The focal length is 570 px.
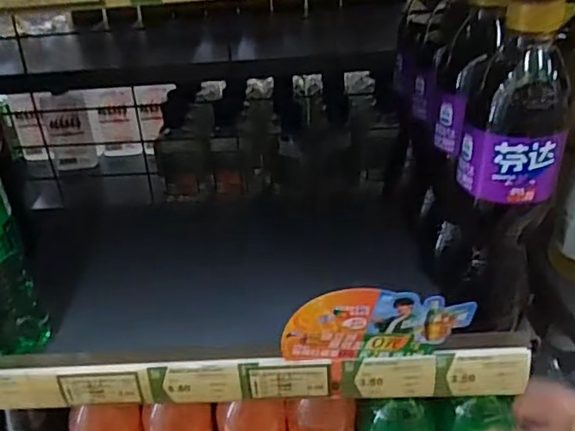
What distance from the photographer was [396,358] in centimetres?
43.0

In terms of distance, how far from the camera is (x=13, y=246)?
403mm

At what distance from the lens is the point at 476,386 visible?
44.0 cm

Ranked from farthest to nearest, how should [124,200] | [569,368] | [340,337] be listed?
[124,200]
[569,368]
[340,337]

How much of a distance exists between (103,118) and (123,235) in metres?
0.196

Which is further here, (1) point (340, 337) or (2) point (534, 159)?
(1) point (340, 337)

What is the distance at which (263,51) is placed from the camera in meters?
0.645

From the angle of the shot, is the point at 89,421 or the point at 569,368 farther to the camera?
the point at 569,368

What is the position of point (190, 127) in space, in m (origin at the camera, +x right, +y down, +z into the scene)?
(-0.115, -0.105, 0.678)

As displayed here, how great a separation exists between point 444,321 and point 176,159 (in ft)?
1.317

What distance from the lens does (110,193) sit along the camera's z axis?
89.7 centimetres

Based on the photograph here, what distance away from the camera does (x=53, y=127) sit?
2.608ft

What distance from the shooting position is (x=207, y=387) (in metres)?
0.440

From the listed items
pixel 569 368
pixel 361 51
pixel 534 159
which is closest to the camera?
pixel 534 159

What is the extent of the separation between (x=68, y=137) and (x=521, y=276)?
641 mm

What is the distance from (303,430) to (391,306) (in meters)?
0.176

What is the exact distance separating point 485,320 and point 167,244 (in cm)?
61.3

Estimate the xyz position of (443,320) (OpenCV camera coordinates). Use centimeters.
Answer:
(10.8, 7.3, 40.9)

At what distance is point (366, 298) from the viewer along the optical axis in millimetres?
395

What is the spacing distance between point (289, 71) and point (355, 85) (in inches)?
6.68

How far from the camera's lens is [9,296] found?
1.383ft

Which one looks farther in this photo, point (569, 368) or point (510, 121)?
point (569, 368)

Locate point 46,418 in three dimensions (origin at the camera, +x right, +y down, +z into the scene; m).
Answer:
(-0.217, 0.183, 0.506)
